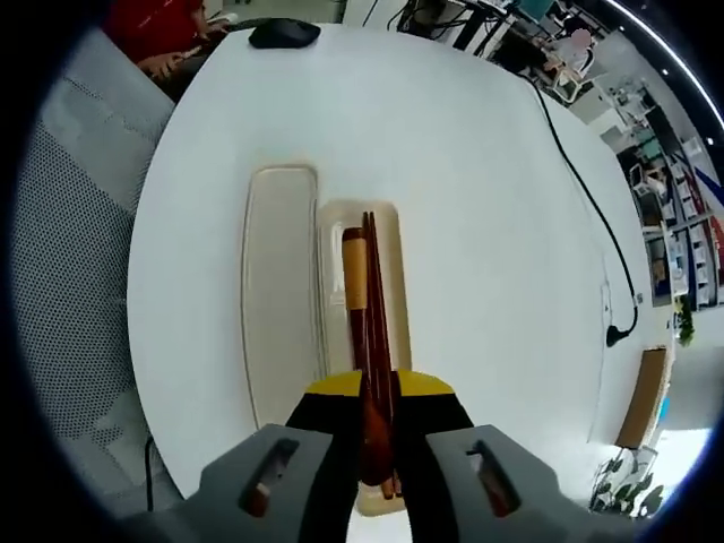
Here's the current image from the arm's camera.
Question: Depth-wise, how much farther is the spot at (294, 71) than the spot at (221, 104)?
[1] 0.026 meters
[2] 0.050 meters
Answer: 1

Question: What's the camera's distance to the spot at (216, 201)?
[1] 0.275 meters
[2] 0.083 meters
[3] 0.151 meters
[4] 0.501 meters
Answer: 3

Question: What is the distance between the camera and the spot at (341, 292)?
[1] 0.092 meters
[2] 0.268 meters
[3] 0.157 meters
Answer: 3

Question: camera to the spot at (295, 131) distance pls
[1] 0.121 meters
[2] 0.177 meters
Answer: 2

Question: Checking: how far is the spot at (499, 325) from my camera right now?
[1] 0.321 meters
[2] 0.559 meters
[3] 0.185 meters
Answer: 3

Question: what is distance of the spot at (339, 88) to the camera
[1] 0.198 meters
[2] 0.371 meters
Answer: 1

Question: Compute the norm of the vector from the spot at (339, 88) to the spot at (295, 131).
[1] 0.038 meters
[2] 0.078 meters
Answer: 2

